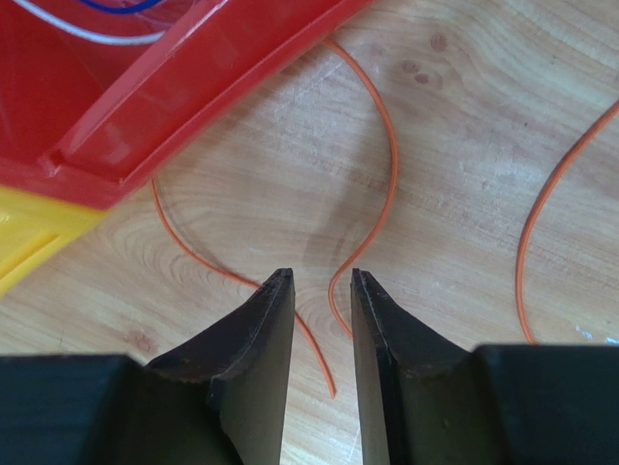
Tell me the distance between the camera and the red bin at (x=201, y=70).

About 110 mm from the camera.

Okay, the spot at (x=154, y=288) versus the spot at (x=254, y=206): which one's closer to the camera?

Pretty sure it's the spot at (x=254, y=206).

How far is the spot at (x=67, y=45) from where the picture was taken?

Around 149 mm.

